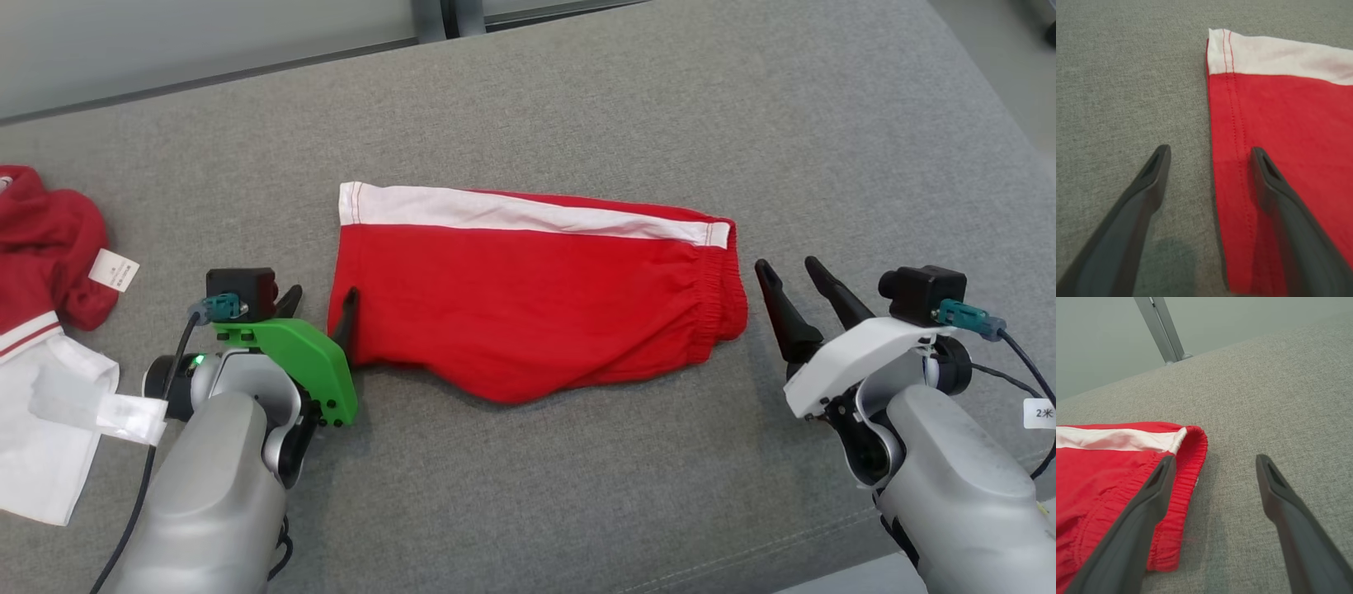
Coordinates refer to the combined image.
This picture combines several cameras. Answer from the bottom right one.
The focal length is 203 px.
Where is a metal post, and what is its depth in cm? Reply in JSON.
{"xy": [1159, 326], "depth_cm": 54.2}
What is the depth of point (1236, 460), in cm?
16.2
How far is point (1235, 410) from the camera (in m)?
0.199
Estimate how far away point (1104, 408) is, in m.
0.277
